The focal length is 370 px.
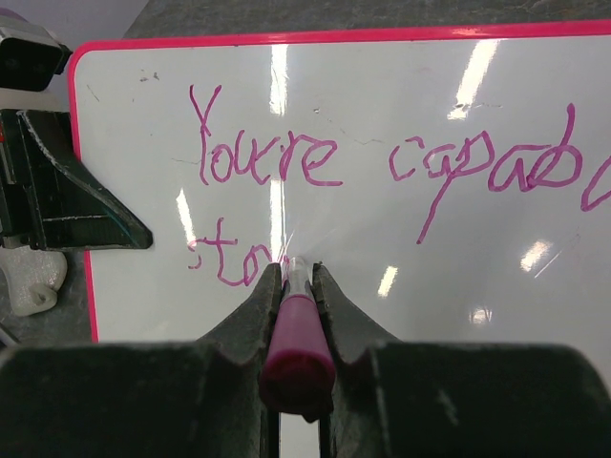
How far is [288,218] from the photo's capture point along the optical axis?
0.731ft

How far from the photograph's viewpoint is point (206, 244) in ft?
0.81

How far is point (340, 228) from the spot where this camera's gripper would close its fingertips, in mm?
70

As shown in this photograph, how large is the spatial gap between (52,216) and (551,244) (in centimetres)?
31.7

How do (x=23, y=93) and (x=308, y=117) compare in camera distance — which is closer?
(x=308, y=117)

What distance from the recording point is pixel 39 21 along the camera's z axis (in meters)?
0.58

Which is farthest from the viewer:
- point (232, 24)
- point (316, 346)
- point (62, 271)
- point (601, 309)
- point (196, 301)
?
point (232, 24)

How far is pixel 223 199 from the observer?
236 millimetres

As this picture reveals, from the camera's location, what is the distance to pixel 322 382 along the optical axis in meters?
0.07

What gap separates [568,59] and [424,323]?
0.14 m

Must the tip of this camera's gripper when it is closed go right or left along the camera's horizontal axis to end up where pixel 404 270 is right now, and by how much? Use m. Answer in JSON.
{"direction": "right", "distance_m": 0.057}

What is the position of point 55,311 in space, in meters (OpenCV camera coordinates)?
(-0.298, 0.098, 0.443)

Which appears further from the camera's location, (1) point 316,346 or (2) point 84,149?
(2) point 84,149

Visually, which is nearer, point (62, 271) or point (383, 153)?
point (383, 153)

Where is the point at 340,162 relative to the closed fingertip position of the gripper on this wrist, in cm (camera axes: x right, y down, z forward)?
(2.2, -5.5, 5.6)

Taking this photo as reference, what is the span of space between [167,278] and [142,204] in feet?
0.18

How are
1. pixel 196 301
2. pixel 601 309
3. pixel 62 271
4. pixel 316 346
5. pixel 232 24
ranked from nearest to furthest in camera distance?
pixel 316 346 < pixel 601 309 < pixel 196 301 < pixel 62 271 < pixel 232 24

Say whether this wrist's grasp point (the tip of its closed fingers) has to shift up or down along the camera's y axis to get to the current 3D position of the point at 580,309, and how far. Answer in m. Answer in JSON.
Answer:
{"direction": "down", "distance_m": 0.020}

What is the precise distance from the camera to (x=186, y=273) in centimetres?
25.9

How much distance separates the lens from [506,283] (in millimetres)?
186

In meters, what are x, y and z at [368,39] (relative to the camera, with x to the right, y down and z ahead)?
(0.032, -0.095, 0.185)

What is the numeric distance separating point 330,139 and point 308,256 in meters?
0.07

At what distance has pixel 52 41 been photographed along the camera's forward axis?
10.46 inches

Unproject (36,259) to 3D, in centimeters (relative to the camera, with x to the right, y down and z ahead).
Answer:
(-33.0, 3.6, 45.5)

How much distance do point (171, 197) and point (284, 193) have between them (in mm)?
83

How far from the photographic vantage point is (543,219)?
0.17 metres

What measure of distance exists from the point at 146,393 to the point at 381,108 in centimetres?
18.5
